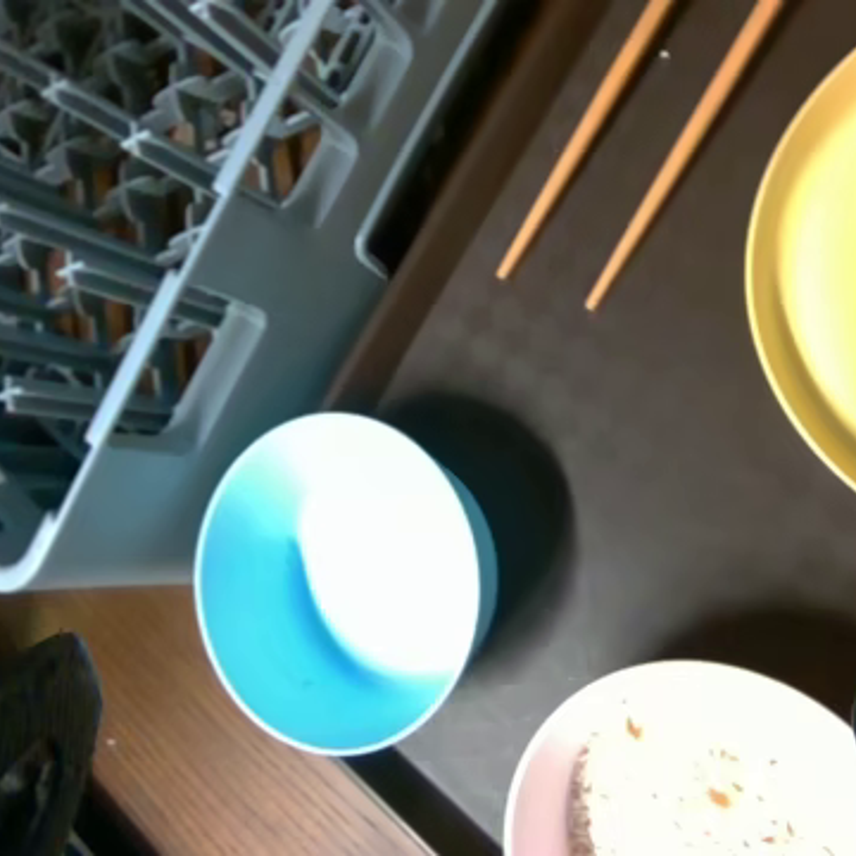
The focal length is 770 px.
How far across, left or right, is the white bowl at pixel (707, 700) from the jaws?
74 millimeters to the right.
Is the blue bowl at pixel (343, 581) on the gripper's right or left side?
Left.
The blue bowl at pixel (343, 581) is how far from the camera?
Around 322 millimeters.
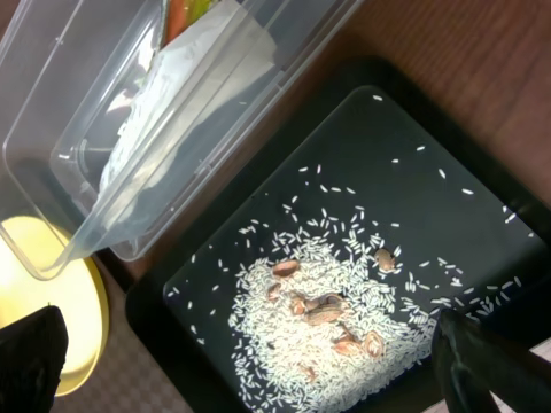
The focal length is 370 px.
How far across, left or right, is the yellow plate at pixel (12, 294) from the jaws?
260 millimeters to the left.
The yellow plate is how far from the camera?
Around 410 millimeters.
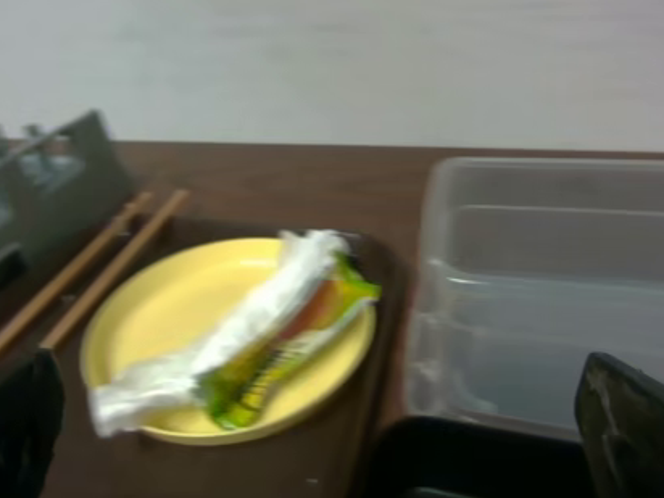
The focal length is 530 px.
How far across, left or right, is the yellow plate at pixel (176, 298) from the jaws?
104 millimeters to the left.
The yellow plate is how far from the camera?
Around 391 millimeters.
